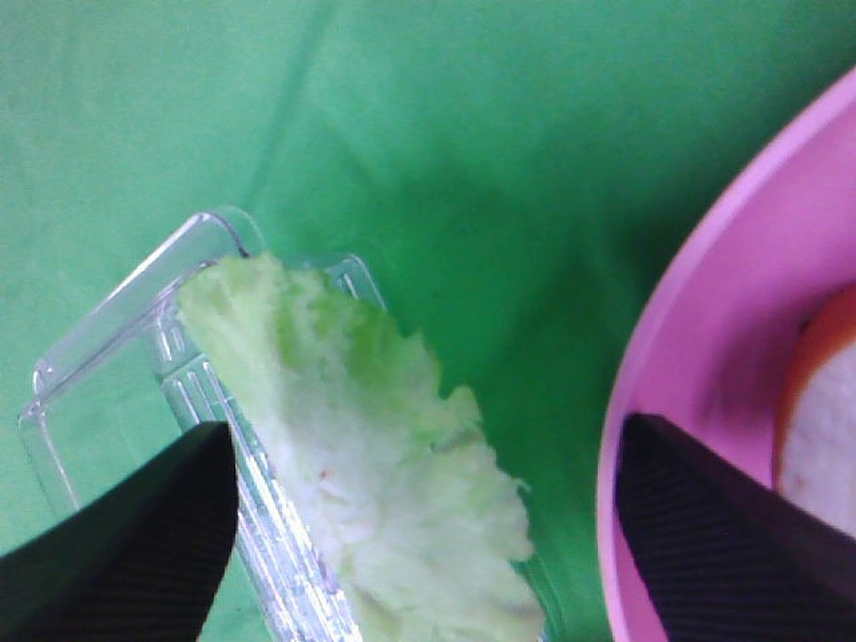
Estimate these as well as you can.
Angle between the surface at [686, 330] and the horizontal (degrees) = 46°
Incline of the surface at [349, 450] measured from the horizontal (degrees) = 9°
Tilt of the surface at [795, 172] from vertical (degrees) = 28°
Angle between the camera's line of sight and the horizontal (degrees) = 53°
